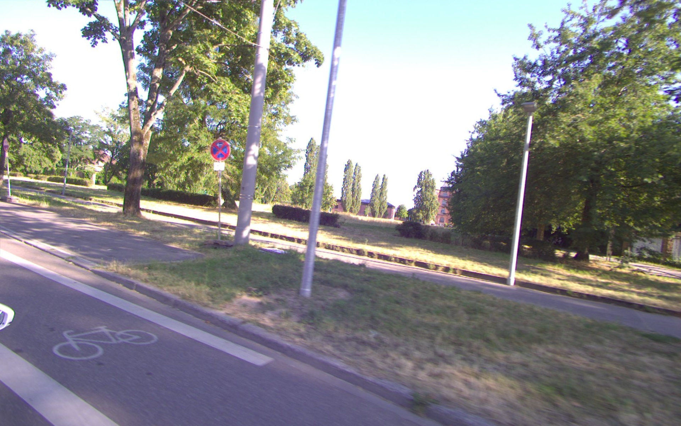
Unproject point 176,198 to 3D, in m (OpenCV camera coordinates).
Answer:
(-14.06, -1.93, 29.80)

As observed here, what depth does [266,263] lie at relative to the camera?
805 centimetres

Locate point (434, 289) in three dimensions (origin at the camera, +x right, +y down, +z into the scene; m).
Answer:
(1.91, 1.33, 7.23)

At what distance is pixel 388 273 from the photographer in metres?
9.18

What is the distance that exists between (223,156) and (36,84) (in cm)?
2318

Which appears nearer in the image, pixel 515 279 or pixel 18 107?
pixel 515 279

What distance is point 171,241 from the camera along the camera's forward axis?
10.5 m

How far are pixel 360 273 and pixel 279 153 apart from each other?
2223cm

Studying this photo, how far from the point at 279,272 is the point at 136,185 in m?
10.7

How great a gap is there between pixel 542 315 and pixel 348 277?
365 cm

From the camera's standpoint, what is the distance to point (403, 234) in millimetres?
18676

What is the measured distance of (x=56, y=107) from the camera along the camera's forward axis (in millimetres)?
27340

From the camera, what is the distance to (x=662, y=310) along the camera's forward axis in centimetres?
778

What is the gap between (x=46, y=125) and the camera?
79.1ft

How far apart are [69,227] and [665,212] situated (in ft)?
69.8

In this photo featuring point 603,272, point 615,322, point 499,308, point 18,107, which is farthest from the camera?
point 18,107

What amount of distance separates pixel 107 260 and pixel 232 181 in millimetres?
17626

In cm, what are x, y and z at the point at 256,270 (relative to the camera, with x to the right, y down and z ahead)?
(-174, 94, 712)

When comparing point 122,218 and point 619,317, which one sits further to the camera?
point 122,218

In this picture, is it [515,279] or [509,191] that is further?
[509,191]

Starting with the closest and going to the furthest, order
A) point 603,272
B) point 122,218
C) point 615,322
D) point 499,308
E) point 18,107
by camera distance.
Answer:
point 499,308
point 615,322
point 603,272
point 122,218
point 18,107

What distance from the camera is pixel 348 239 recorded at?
14.7 meters

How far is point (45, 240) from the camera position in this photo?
9018 mm
